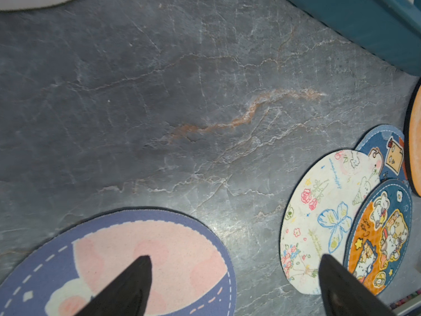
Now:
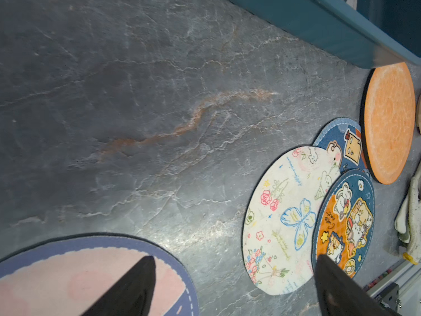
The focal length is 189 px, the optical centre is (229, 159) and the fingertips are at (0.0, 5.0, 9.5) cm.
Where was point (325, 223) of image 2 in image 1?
[360, 229]
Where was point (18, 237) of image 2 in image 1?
[102, 202]
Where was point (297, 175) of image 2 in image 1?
[337, 177]
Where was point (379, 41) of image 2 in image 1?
out of view
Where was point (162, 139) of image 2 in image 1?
[220, 129]
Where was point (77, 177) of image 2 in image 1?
[150, 155]
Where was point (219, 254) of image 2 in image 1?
[258, 244]
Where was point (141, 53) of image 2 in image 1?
[211, 48]
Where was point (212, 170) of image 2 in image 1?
[259, 163]
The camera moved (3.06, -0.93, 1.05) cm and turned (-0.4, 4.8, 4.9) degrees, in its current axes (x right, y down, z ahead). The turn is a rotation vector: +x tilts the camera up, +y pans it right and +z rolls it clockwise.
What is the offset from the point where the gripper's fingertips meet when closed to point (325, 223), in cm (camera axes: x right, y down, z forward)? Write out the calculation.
Match in image 1: (360, 229)
Lens distortion: small
Without the rotation = (360, 229) rotated by (0.4, -4.8, -4.9) degrees = (343, 214)
Parallax in x = 343 - 325 = 18 px
Pixels from centre = 343 - 229 = 114 px
Depth = (focal length * move right - pixels from centre * move ahead) / parallax = (189 * 3.06 - 114 * 1.05) / 18 = (578.34 - 119.7) / 18 = 458.64 / 18 = 25.5 cm
Right of the camera ~ 13.0 cm
Down from the camera ~ 8.0 cm
From the fingertips = (right, down, depth) - fingertips = (13.0, 8.0, 25.5) - (0.0, 5.0, 9.5) = (13.0, 3.0, 16.0) cm
Would the fingertips close on that exact spot? no
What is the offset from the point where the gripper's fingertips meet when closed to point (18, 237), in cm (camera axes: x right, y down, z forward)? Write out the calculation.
Match in image 1: (102, 202)
Lens distortion: small
Without the rotation = (102, 202) rotated by (0.4, -4.8, -4.9) degrees = (82, 215)
Parallax in x = 82 - 18 = 64 px
Pixels from centre = 82 - 229 = -147 px
Depth = (focal length * move right - pixels from centre * move ahead) / parallax = (189 * 3.06 - (-147) * 1.05) / 64 = (578.34 - (-154.35)) / 64 = 732.69 / 64 = 11.4 cm
Right of the camera ~ -12.8 cm
Down from the camera ~ 4.4 cm
From the fingertips = (right, down, depth) - fingertips = (-12.8, 4.4, 11.4) - (0.0, 5.0, 9.5) = (-12.8, -0.6, 1.9) cm
Would the fingertips close on that exact spot? no
